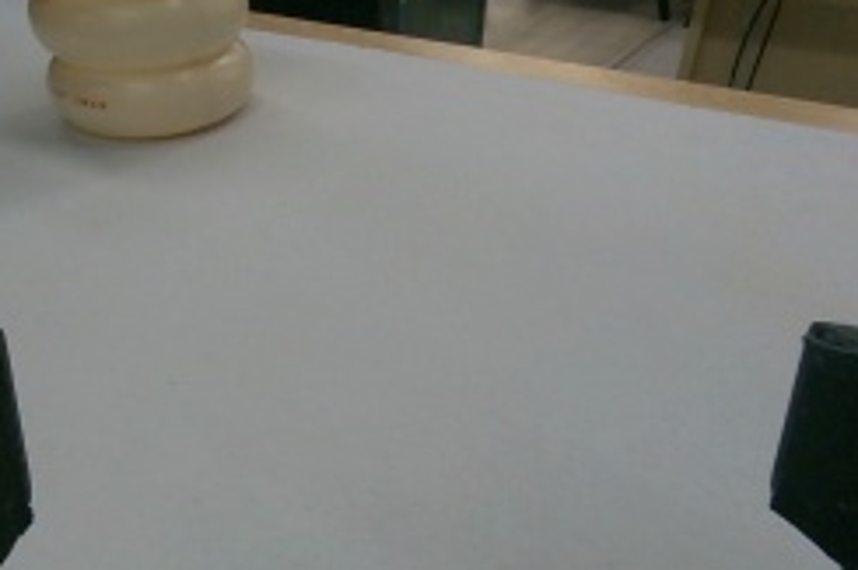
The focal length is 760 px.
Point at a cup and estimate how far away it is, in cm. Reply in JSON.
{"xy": [141, 43], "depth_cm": 33.5}
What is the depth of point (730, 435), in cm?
20.1
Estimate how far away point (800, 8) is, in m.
1.28
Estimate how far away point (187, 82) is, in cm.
35.3
